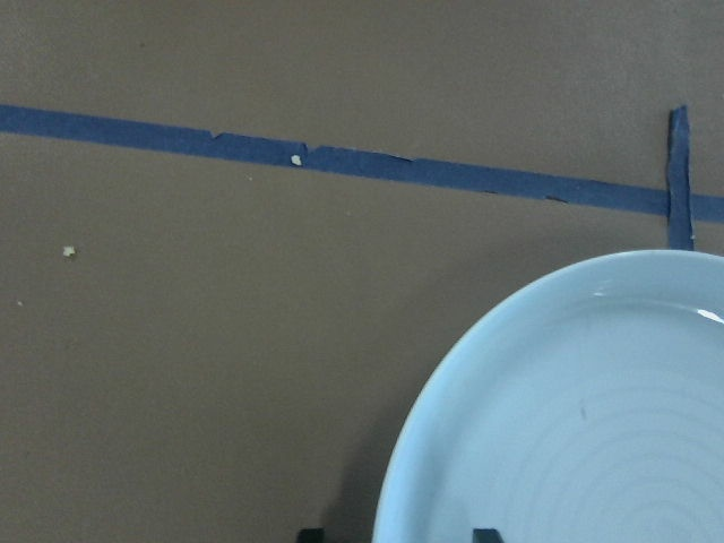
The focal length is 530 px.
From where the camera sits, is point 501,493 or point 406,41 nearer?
point 501,493

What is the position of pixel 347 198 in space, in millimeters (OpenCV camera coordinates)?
(-5, -26, 177)

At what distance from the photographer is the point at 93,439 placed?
0.154 metres

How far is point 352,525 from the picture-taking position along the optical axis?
15.6 centimetres

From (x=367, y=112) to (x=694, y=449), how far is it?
0.503ft

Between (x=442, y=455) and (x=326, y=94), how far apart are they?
125 mm

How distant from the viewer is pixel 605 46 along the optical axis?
0.199 metres

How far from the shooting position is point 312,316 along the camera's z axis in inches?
6.60

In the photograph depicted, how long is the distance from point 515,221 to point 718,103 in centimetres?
9.7

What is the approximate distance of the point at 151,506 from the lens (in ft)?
0.498

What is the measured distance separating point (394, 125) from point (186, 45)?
0.078 metres

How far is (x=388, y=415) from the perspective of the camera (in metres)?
0.163

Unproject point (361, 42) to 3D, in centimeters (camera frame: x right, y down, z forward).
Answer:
(0.0, -8.4, 19.0)

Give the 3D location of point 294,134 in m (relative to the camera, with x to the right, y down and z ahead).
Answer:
(-0.023, -0.048, 0.180)

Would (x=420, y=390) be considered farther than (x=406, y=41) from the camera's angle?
No

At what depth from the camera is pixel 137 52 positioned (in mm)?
181

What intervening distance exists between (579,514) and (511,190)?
0.346 feet

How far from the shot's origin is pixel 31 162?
17.0 cm

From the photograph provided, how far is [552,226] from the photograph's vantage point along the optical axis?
18.2cm

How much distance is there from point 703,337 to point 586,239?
0.158ft
